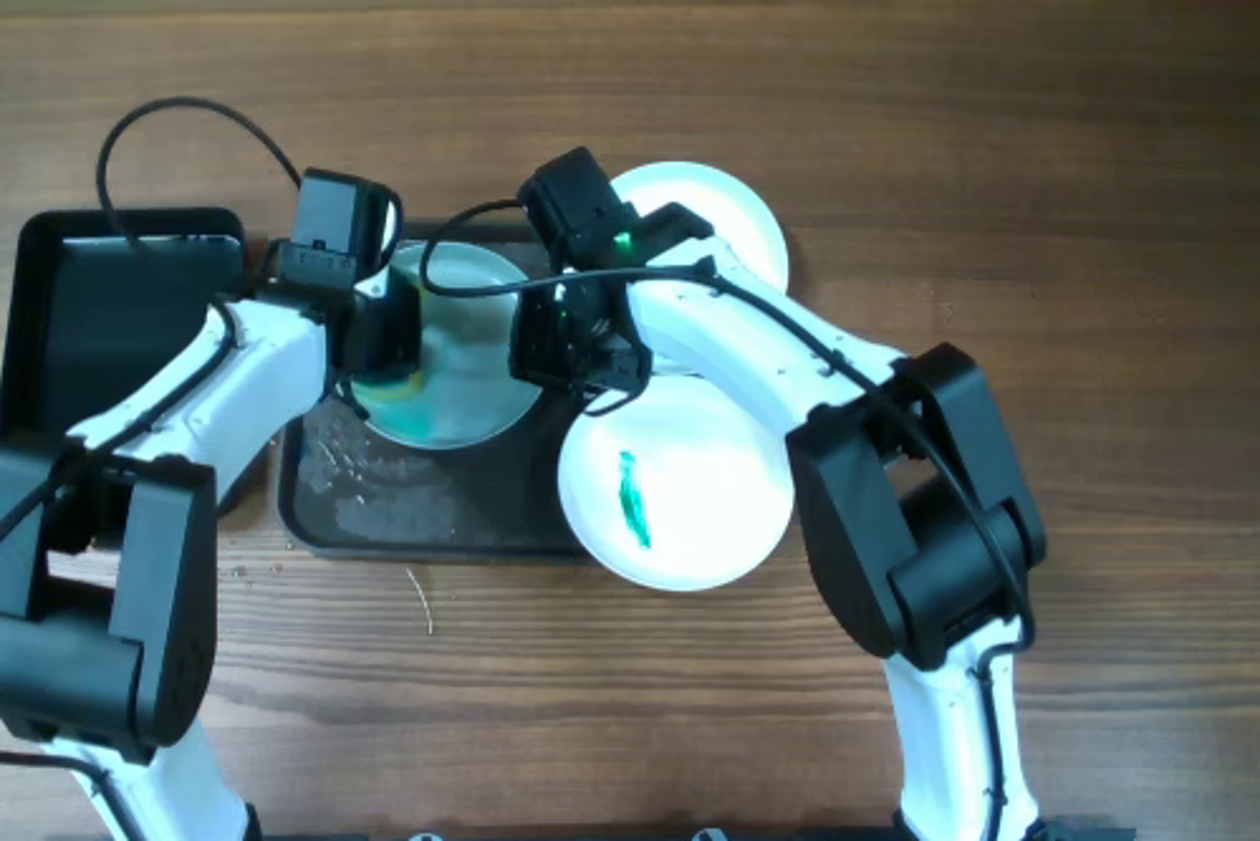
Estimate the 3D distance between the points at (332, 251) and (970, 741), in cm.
46.3
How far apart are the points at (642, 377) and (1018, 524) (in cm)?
36.8
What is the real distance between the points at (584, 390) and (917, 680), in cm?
37.4
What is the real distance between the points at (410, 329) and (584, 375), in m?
0.132
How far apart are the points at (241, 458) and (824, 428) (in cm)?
28.4
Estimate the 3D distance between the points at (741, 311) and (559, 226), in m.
0.201
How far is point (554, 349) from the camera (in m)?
0.847
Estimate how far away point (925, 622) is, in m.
0.534
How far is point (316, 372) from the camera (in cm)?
65.1
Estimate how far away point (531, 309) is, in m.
0.851
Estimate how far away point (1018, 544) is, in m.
0.537
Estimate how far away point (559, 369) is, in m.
0.846
